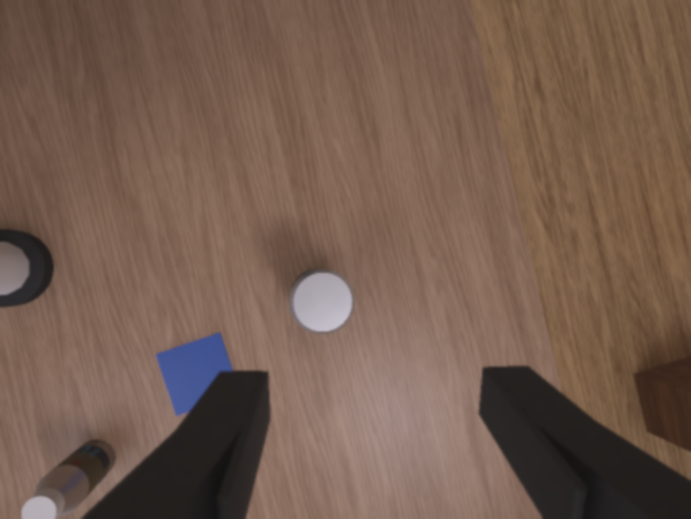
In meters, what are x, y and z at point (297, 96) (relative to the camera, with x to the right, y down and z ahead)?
(-0.063, -0.214, 0.502)

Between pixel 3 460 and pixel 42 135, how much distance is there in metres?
0.39

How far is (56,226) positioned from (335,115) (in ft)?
1.22

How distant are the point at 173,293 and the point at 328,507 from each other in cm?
33.9

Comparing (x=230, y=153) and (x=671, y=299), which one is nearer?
(x=230, y=153)

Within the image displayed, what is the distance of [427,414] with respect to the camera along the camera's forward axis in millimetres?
515

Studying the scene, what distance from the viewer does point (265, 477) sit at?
486 mm

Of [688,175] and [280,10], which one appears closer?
[280,10]

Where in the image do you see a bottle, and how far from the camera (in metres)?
(70, 481), 0.386 metres

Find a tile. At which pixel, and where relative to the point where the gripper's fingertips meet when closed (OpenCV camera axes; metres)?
(192, 369), offset (-0.197, 0.106, 0.385)

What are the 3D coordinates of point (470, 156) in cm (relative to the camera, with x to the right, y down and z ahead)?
(17.3, -14.3, 53.2)

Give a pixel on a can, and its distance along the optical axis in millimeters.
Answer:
(321, 300), 379 millimeters

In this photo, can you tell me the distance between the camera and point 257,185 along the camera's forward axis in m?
0.49

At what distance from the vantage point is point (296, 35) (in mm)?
504

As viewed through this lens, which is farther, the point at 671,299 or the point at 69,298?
the point at 671,299

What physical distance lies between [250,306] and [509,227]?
1.213 ft

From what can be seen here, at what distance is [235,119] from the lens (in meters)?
0.49

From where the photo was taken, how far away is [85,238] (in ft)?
1.53

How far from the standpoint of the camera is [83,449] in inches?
17.17

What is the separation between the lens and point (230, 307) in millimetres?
485
